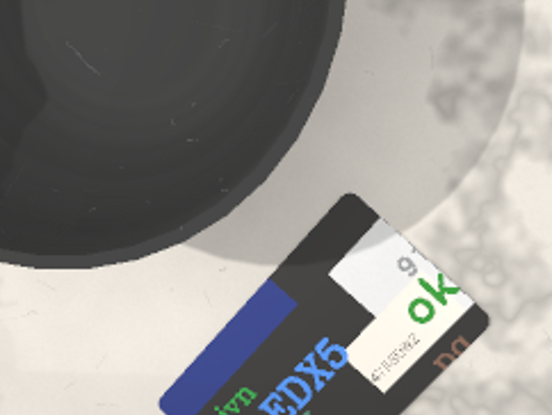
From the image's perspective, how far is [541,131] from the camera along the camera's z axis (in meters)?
0.163

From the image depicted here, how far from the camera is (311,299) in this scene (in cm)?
18.0

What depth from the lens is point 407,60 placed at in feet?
0.550

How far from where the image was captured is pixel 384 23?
16.8 cm

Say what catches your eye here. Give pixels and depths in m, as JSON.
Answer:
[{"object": "card", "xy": [322, 356], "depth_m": 0.181}, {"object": "bowl", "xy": [58, 19], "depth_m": 0.181}]

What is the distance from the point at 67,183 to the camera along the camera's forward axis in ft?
0.561

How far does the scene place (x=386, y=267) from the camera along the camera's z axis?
0.573 feet

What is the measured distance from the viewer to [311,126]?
175 mm
